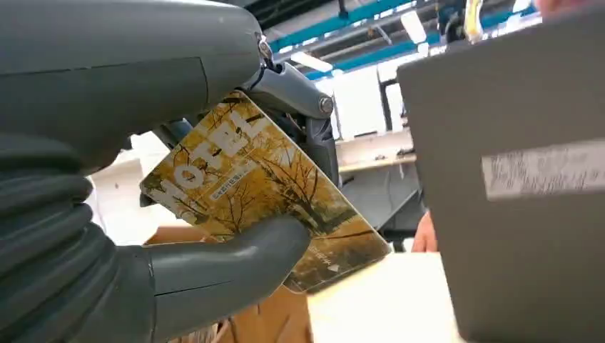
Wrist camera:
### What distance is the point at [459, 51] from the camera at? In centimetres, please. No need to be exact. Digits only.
16

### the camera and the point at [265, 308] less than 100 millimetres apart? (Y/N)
N

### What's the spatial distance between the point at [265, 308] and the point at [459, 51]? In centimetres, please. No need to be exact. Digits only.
20

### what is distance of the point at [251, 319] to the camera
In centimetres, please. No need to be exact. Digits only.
20

